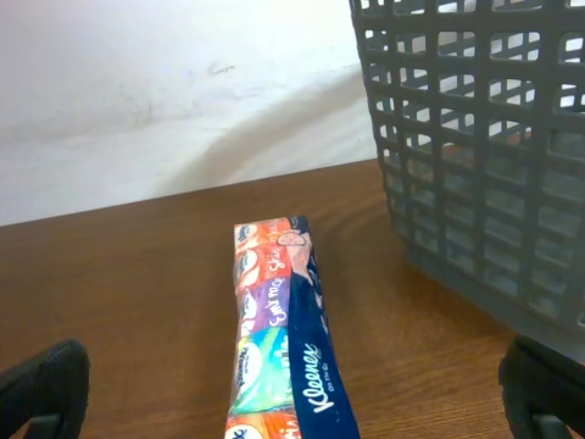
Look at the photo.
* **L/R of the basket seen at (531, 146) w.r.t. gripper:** Right.
